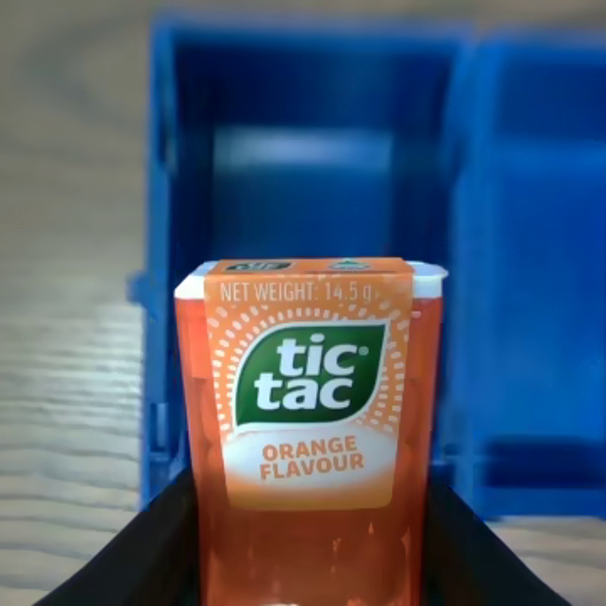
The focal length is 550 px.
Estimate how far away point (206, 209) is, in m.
0.22
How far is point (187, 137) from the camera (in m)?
0.18
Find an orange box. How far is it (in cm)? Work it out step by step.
Pixel: (308, 330)
Edge pixels: (189, 431), (430, 431)
Apparent size = 430 - 189 = 241 px
True size ≈ 3.5 cm
Distance = focal length * true size / apparent size = 550 * 3.5 / 241 = 8.0 cm
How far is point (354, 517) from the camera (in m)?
0.08
